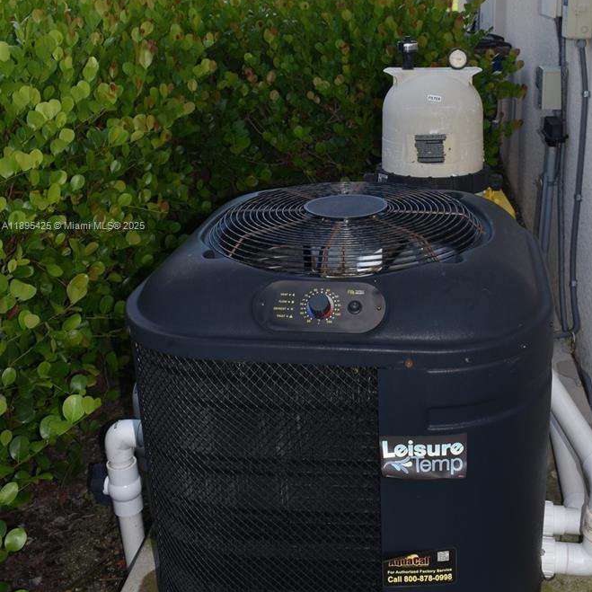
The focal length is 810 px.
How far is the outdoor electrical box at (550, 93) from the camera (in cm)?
362.8
